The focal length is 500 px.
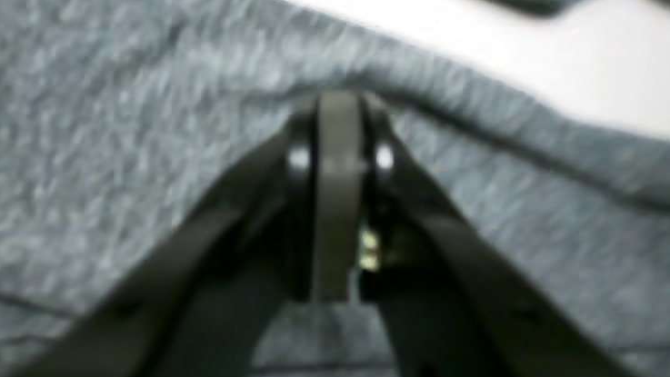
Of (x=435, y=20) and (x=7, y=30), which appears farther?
(x=435, y=20)

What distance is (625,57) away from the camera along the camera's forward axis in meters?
0.20

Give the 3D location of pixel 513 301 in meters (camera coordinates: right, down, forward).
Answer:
(0.023, 0.014, 0.065)

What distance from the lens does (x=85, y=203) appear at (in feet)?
0.47

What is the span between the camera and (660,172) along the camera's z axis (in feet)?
0.61

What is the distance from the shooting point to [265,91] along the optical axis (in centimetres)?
15.4

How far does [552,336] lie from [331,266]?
5.0 cm

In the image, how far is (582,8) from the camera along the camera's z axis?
0.637ft

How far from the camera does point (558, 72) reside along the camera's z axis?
0.19 meters

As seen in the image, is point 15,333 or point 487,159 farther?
point 487,159

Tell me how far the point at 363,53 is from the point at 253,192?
0.10m

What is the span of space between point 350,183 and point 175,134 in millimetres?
77

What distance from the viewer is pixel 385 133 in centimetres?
10.3

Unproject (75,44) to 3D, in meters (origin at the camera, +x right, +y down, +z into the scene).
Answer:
(-0.079, -0.044, 0.145)

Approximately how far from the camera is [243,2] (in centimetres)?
16.2

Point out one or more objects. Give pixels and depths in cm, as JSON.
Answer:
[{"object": "t-shirt", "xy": [8, 96], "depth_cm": 14.0}]

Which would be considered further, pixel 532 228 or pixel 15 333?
pixel 532 228
